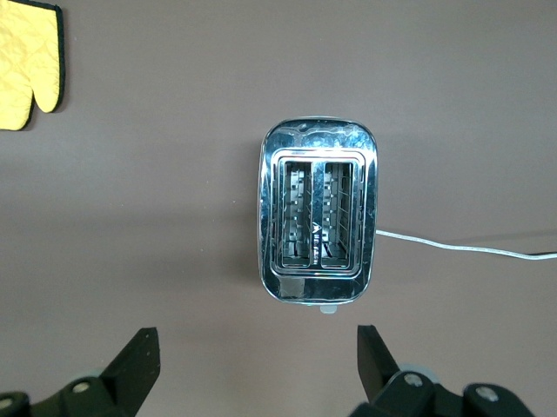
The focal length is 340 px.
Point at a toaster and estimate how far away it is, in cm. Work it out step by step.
Pixel: (319, 222)
Edge pixels: (317, 116), (317, 303)
Span in the image = 303 - 116 = 187 px
True span ≈ 24.7 cm
Distance = focal length · true span / span in the image = 340 · 24.7 / 187 = 44.9 cm
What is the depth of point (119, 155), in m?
0.622
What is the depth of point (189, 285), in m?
0.647
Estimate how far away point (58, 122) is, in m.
0.618
